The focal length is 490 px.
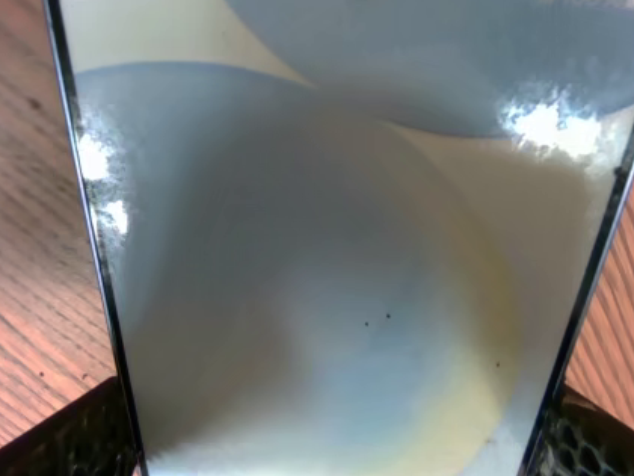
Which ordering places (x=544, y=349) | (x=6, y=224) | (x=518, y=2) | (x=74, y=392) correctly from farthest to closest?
(x=74, y=392) > (x=6, y=224) > (x=544, y=349) > (x=518, y=2)

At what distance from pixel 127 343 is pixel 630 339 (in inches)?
6.52

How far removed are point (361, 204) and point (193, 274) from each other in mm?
27

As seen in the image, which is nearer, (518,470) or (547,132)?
(547,132)

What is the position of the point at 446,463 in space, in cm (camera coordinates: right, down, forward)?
(2.3, 4.0, 8.7)

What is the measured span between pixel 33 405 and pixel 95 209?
13.8cm

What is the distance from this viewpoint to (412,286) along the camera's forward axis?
0.071 m

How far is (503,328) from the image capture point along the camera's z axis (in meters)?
0.073

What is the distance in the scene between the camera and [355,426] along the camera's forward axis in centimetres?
8.4

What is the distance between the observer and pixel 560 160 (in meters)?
0.061

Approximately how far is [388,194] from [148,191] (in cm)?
3.2

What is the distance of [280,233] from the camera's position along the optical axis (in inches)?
2.71

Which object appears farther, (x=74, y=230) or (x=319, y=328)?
(x=74, y=230)

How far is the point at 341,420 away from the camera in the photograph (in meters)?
0.084

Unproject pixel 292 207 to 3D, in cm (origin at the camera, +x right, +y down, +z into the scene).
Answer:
(-0.3, -0.4, 6.7)

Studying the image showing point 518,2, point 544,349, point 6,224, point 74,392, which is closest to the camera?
point 518,2

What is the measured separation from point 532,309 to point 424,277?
17 mm

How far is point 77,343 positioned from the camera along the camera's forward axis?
0.160 metres

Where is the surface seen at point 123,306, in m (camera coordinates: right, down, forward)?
(-0.029, 0.010, 0.076)

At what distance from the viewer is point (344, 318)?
74 millimetres

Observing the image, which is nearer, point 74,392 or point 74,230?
point 74,230

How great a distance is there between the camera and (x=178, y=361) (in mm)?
80
